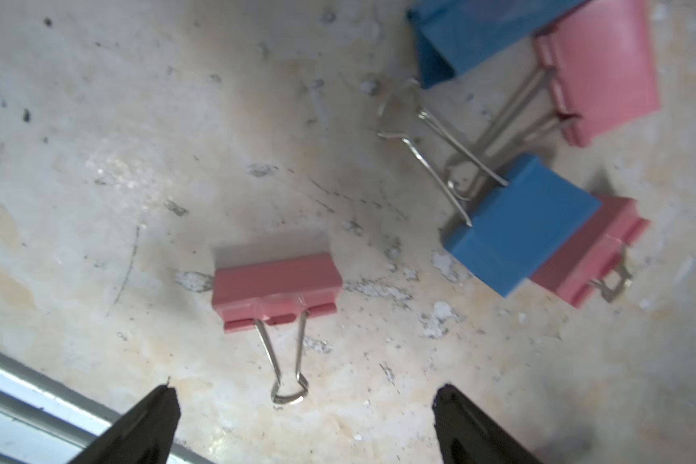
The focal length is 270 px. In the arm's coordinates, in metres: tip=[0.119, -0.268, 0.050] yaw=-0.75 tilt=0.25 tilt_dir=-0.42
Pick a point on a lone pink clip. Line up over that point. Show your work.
Lone pink clip: pixel (275, 285)
Where the gripper would land: (291, 324)
Offset right in the picture ≈ -0.008 m
Offset up in the picture ≈ 0.027 m
Picture right, in the arm's axes = (cos(yaw), sin(yaw)) = (cos(-0.75), sin(-0.75)) = (0.732, -0.682)
Picture up, in the arm's axes = (-sin(yaw), cos(yaw)) = (0.682, 0.732)
Move = offset right × picture right + offset up × picture up = -0.008 × (0.732, -0.682) + 0.027 × (0.682, 0.732) = (0.013, 0.025) m
New position = tip + move = (0.119, -0.268) + (0.013, 0.025) = (0.132, -0.243) m
Distance to move = √(0.013² + 0.025²) = 0.028 m
Lined up before moving (within 0.02 m)? 0.028 ≥ 0.02, so no
